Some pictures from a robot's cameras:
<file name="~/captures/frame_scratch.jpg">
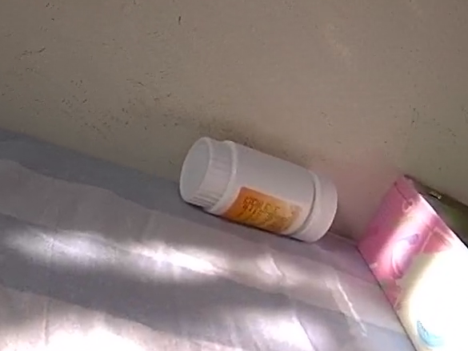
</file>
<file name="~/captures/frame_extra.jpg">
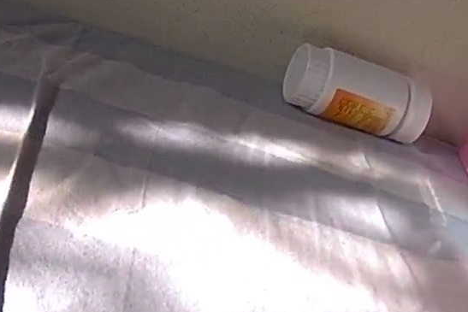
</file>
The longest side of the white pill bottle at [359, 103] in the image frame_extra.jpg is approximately 11.1 centimetres.
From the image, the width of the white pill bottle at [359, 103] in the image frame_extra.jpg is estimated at 4.9 centimetres.
